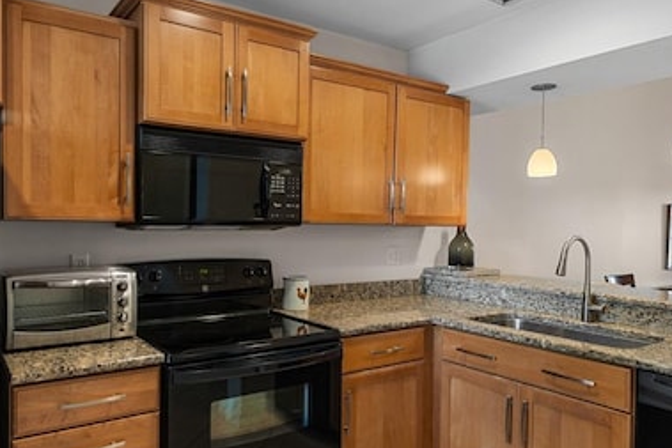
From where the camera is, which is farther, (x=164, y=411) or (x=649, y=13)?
(x=649, y=13)

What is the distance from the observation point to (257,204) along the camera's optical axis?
2483mm

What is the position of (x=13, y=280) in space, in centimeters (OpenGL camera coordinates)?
(-117, -20, -183)

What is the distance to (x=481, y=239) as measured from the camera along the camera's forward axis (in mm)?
4824

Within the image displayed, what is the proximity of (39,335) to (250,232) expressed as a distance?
1208 mm

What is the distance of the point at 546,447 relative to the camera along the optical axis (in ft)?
7.39

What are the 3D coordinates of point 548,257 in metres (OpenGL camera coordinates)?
(2.02, -0.32, -5.24)

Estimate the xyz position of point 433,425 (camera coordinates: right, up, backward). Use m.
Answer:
(0.49, -1.03, -2.75)

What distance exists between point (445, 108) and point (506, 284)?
112 cm

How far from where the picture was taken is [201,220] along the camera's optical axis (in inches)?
90.3

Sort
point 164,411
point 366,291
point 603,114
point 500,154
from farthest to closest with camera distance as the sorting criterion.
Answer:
point 603,114
point 500,154
point 366,291
point 164,411

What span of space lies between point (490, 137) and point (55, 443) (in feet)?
13.6

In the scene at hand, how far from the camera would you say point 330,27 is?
3.11 metres

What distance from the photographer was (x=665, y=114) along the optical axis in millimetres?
6541

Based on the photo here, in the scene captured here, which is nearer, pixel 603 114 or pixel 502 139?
pixel 502 139

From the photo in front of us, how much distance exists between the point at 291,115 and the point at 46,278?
130cm

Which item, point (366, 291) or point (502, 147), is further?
point (502, 147)

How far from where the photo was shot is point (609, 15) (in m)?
2.52

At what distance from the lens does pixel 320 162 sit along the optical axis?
279 centimetres

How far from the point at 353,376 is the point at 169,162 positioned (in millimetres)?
1261

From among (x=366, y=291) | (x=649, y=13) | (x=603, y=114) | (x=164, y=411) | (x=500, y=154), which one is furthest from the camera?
(x=603, y=114)

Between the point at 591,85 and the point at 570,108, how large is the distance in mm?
2481

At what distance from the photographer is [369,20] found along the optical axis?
301 centimetres
